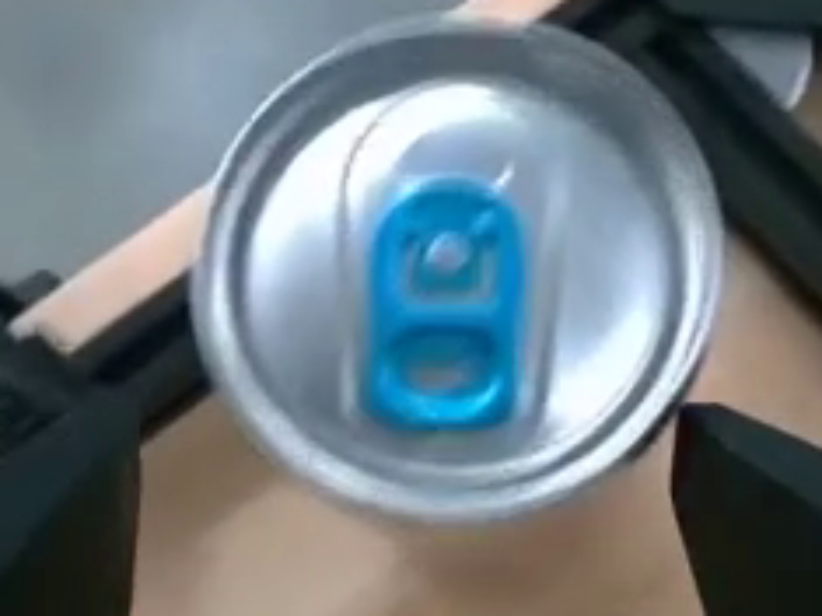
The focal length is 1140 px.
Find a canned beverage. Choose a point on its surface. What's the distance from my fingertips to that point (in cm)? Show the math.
Where the fingertips would meet: at (439, 441), depth ≈ 10.9 cm
Canned beverage: at (459, 253), depth ≈ 11.3 cm
Forward = object depth - fingertip depth = 11.3 - 10.9 = 0.4 cm
Right of the fingertips ≈ 0.2 cm
Down from the fingertips ≈ -1.8 cm
Straight-line distance = √(forward² + right² + down²) = √(0.4² + 0.2² + (-1.8)²) = 1.9 cm
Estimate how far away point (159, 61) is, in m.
1.285
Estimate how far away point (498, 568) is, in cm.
23.4
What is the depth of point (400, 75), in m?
0.124
